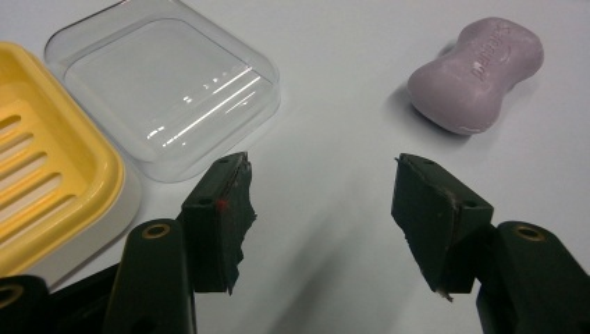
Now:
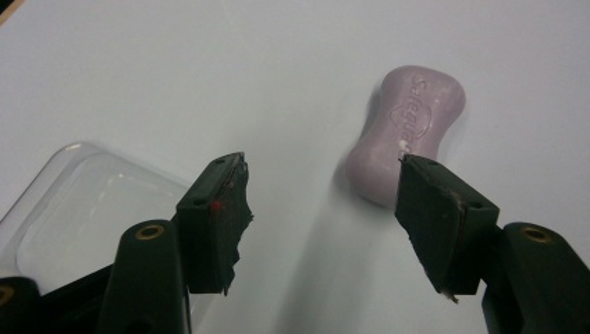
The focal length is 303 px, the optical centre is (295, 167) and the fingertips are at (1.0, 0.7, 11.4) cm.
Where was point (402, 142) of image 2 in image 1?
[476, 63]
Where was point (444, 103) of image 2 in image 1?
[525, 49]
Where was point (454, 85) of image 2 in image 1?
[536, 40]
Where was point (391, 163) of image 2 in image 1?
[463, 75]
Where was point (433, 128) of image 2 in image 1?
[510, 63]
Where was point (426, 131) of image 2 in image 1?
[503, 63]
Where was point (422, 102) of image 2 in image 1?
[503, 41]
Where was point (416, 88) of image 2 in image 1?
[500, 31]
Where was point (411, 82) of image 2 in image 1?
[495, 25]
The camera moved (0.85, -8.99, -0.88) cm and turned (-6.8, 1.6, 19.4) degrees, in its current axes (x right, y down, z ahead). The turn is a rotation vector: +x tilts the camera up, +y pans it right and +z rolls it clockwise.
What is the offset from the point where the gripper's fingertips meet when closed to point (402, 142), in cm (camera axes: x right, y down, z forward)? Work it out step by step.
In image 1: (476, 63)
Lens distortion: small
Without the rotation = (476, 63) rotated by (6.8, -1.6, -19.4) degrees = (423, -33)
Shift in y = -33 − 142 = -175 px
Pixels from centre = -33 − 167 = -200 px
Depth = (focal length × move down − pixels from centre × move ahead) / shift = (303 × (-8.99) − (-200) × (-0.88)) / (-175) = (-2723.97 − 176) / (-175) = -2899.97 / (-175) = 16.6 cm
Right of the camera = (x − centre x) × depth / focal length = (402 − 295) × 16.6 / 303 = 5.9 cm
Down from the camera = (y − centre y) × depth / focal length = (142 − 167) × 16.6 / 303 = -1.4 cm
From the fingertips = (right, down, depth) − fingertips = (5.9, -1.4, 16.6) − (1.0, 0.7, 11.4) = (4.9, -2.1, 5.2) cm
Between the fingers? no
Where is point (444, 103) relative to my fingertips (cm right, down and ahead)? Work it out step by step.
In image 1: (525, 49)
Lens distortion: small
Without the rotation = (525, 49) rotated by (6.8, -1.6, -19.4) degrees = (467, -65)
Shift in y = -65 − 103 = -168 px
Pixels from centre = -65 − 167 = -232 px
Depth = (focal length × move down − pixels from centre × move ahead) / shift = (303 × (-8.99) − (-232) × (-0.88)) / (-168) = (-2723.97 − 204.16) / (-168) = -2928.13 / (-168) = 17.4 cm
Right of the camera = (x − centre x) × depth / focal length = (444 − 295) × 17.4 / 303 = 8.6 cm
Down from the camera = (y − centre y) × depth / focal length = (103 − 167) × 17.4 / 303 = -3.7 cm
From the fingertips = (right, down, depth) − fingertips = (8.6, -3.7, 17.4) − (1.0, 0.7, 11.4) = (7.6, -4.4, 6.0) cm
Between the fingers? no
